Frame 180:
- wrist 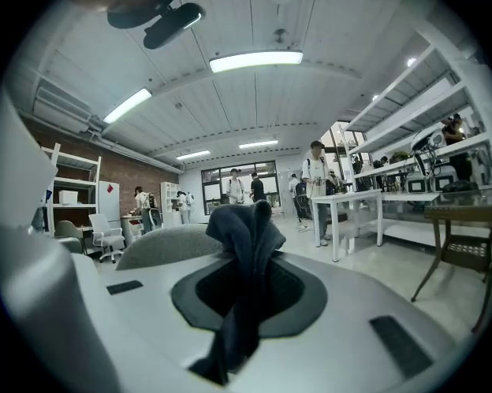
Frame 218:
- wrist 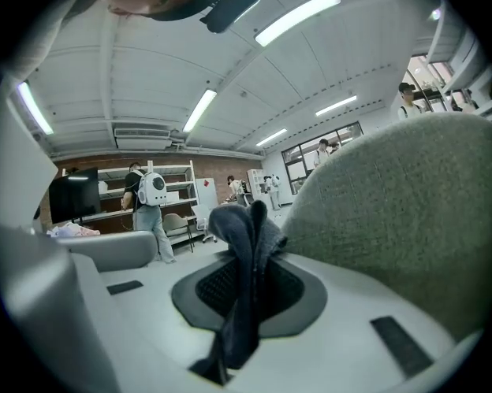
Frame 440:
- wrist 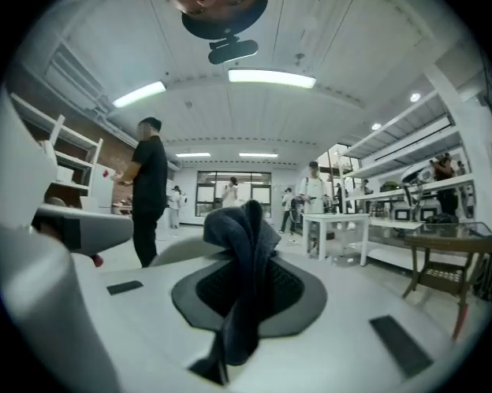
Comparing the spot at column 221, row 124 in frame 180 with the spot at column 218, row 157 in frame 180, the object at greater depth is the spot at column 218, row 157 in frame 180.
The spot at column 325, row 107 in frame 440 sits 1.81m from the camera.
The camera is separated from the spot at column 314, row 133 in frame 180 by 3.31m.
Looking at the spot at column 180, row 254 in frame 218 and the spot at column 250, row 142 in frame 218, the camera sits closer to the spot at column 180, row 254 in frame 218.
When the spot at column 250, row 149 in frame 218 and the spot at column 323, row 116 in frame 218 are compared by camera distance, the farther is the spot at column 250, row 149 in frame 218.
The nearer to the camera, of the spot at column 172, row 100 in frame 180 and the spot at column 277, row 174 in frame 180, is the spot at column 172, row 100 in frame 180.
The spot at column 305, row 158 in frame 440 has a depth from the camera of 4.33m.
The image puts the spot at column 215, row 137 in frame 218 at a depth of 3.58m.
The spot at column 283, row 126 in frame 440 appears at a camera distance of 2.66m.
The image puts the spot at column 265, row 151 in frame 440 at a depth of 4.03m.
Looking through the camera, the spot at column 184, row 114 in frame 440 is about 2.26m away.
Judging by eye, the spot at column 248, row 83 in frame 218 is 1.76m from the camera.
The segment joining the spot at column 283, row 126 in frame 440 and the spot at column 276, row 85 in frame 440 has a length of 1.35m.
